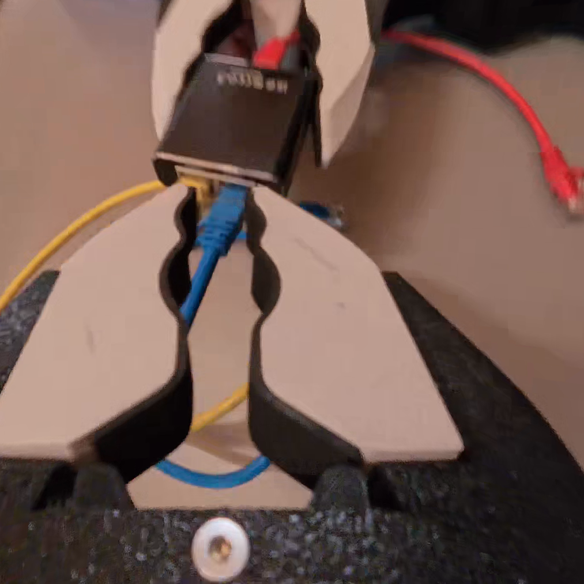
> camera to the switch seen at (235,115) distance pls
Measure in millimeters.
It's roughly 175 millimeters from the lens.
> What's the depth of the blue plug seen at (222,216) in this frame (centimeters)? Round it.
Somewhere near 16 centimeters.
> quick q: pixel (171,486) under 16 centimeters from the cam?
no
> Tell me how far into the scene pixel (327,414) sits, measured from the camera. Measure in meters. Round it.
Roughly 0.07 meters from the viewpoint.
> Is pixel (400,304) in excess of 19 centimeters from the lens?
no
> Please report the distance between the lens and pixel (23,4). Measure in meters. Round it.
Maybe 0.40 meters.
